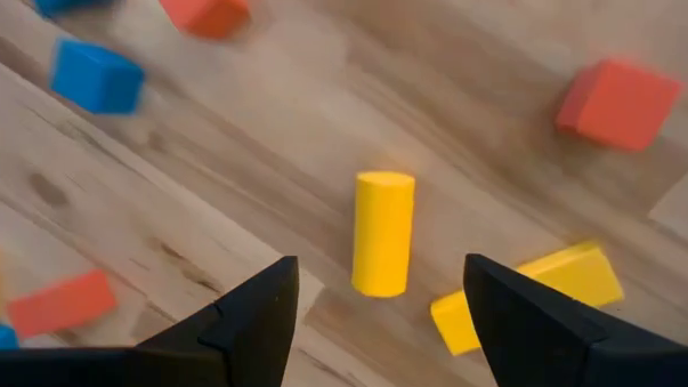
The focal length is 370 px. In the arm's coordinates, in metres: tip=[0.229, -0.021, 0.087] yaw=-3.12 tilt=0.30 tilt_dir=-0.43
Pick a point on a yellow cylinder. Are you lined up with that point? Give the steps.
Yellow cylinder: at (385, 187)
Spot straight below the gripper: (416, 206)
Offset right in the picture ≈ -0.015 m
Offset up in the picture ≈ 0.011 m
Picture right, in the arm's axes = (cos(yaw), sin(yaw)) = (cos(-3.12), sin(-3.12)) = (-1.000, -0.022)
Picture up, in the arm's axes = (-sin(yaw), cos(yaw)) = (0.022, -1.000)
Move = offset right × picture right + offset up × picture up = -0.015 × (-1.000, -0.022) + 0.011 × (0.022, -1.000) = (0.015, -0.011) m
Goal = tip + move = (0.229, -0.021) + (0.015, -0.011) = (0.244, -0.032) m
Distance to move = √(0.015² + (-0.011)²) = 0.019 m
Lined up (within 0.02 m)? 0.019 < 0.02, so yes
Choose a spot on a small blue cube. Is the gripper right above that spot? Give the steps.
Small blue cube: at (98, 79)
Spot straight below the gripper: (416, 206)
Offset right in the picture ≈ -0.171 m
Offset up in the picture ≈ 0.065 m
Picture right, in the arm's axes = (cos(yaw), sin(yaw)) = (cos(-3.12), sin(-3.12)) = (-1.000, -0.022)
Picture up, in the arm's axes = (-sin(yaw), cos(yaw)) = (0.022, -1.000)
Move = offset right × picture right + offset up × picture up = -0.171 × (-1.000, -0.022) + 0.065 × (0.022, -1.000) = (0.172, -0.061) m
Goal = tip + move = (0.229, -0.021) + (0.172, -0.061) = (0.401, -0.082) m
Distance to move = √(0.172² + (-0.061)²) = 0.182 m
Lined up (within 0.02 m)? 0.182 ≥ 0.02, so no
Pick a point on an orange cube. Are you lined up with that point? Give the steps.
Orange cube: at (621, 97)
Spot straight below the gripper: (416, 206)
Offset right in the picture ≈ 0.079 m
Offset up in the picture ≈ 0.052 m
Picture right, in the arm's axes = (cos(yaw), sin(yaw)) = (cos(-3.12), sin(-3.12)) = (-1.000, -0.022)
Picture up, in the arm's axes = (-sin(yaw), cos(yaw)) = (0.022, -1.000)
Move = offset right × picture right + offset up × picture up = 0.079 × (-1.000, -0.022) + 0.052 × (0.022, -1.000) = (-0.078, -0.054) m
Goal = tip + move = (0.229, -0.021) + (-0.078, -0.054) = (0.151, -0.075) m
Distance to move = √((-0.078)² + (-0.054)²) = 0.095 m
Lined up (within 0.02 m)? 0.095 ≥ 0.02, so no
